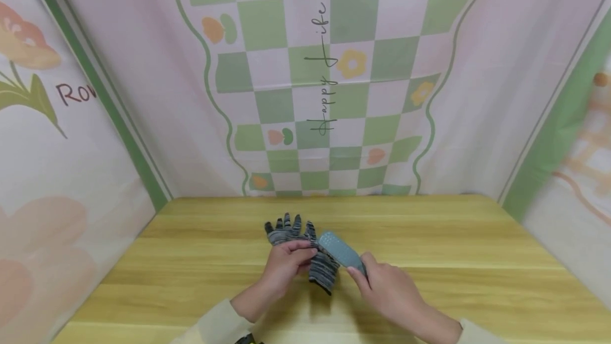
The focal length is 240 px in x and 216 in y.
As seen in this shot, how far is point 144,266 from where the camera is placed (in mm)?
551

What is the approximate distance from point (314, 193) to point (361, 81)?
15.54 inches

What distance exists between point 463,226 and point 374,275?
15.83 inches

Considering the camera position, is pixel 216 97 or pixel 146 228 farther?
pixel 146 228

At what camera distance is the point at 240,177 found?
0.720 meters

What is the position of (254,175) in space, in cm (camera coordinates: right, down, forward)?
(-15.4, 1.3, 71.5)

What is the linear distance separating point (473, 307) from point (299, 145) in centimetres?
51.4

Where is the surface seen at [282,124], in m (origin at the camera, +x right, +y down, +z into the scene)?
(-0.056, -0.130, 0.584)

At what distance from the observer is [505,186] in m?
0.668

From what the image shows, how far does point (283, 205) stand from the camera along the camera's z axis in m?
0.724

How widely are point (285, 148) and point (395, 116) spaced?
28.3 centimetres

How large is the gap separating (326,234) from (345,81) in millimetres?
354

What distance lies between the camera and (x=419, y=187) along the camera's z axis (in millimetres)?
735

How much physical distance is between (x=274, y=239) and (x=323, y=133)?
32.0 cm

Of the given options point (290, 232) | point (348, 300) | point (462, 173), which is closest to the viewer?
point (348, 300)

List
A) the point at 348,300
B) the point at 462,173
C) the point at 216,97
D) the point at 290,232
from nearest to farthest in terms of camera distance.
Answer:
the point at 348,300 < the point at 216,97 < the point at 290,232 < the point at 462,173

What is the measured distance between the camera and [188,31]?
44.5cm

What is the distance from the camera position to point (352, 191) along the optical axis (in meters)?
0.751

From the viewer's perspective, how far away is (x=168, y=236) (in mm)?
632

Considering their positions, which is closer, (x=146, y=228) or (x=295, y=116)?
(x=295, y=116)

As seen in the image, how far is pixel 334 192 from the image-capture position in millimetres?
761

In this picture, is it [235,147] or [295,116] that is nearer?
[295,116]

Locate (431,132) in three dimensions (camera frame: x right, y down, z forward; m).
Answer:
(0.325, -0.112, 0.623)
